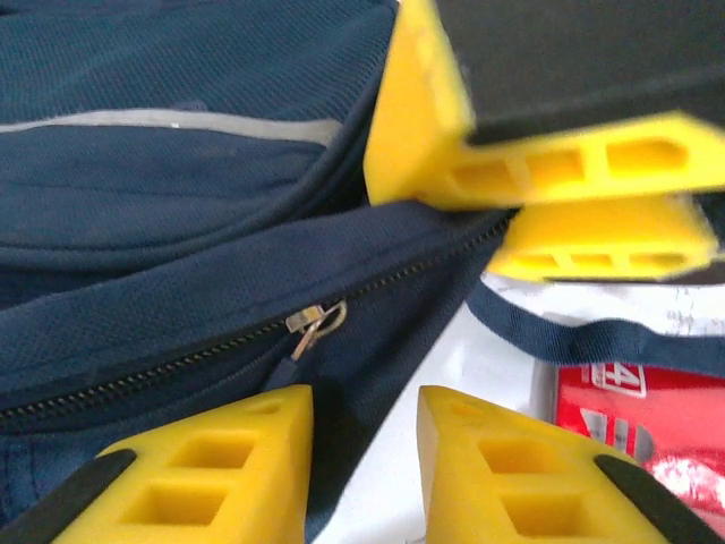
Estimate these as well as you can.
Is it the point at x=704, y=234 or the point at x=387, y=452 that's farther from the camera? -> The point at x=387, y=452.
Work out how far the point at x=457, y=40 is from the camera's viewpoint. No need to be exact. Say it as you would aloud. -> Sixty-two millimetres.
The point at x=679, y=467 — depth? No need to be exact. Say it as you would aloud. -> One hundred seventy-four millimetres.
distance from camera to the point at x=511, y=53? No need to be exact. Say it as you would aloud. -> Fifty-seven millimetres.
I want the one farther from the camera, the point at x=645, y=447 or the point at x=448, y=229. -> The point at x=645, y=447.
